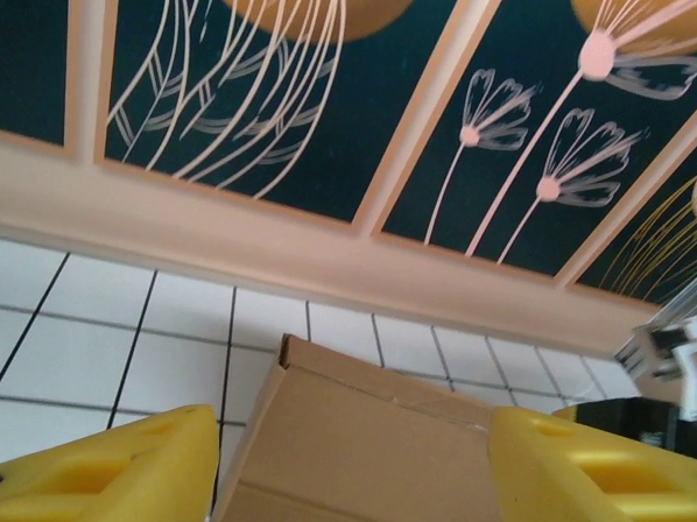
distance from camera to pixel <595, 373>?
A. 150.3 centimetres
B. 77.7 centimetres
B
Find the distance between pixel <347, 372> and the camera.
A. 34.5 centimetres
B. 17.3 centimetres
A
Find the depth of pixel <28, 55>.
A. 83.1 centimetres
B. 12.9 centimetres
C. 24.0 centimetres
D. 44.6 centimetres
D
camera distance: pixel <519, 477> less than pixel <417, 37>?
A. No
B. Yes
B
which is nearer, pixel <682, 51> or pixel <642, 416>
A. pixel <682, 51>
B. pixel <642, 416>
B
how far away is pixel <519, 477> from pixel <347, 372>
A. 125.7 centimetres
B. 27.0 centimetres
C. 58.3 centimetres
B
